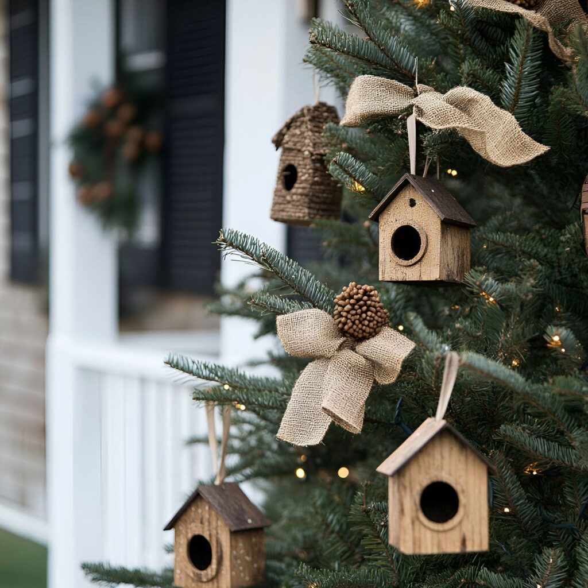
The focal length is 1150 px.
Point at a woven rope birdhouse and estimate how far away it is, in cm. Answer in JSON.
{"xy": [305, 169], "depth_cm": 110.8}
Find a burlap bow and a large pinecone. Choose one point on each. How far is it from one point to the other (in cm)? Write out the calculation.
Burlap bow: pixel (445, 114), depth ≈ 89.0 cm
Large pinecone: pixel (360, 312), depth ≈ 89.5 cm
Gap in the image plane ≈ 16.7 cm
Depth gap = 89.5 − 89.0 = 0.5 cm
Total distance = √(gap in the image plane² + depth gap²) = √(16.7² + 0.5²) = 16.7 cm
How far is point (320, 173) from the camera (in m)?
1.110
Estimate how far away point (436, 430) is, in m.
0.822
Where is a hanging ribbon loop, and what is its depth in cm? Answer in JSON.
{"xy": [214, 442], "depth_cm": 107.1}
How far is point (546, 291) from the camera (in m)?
0.964
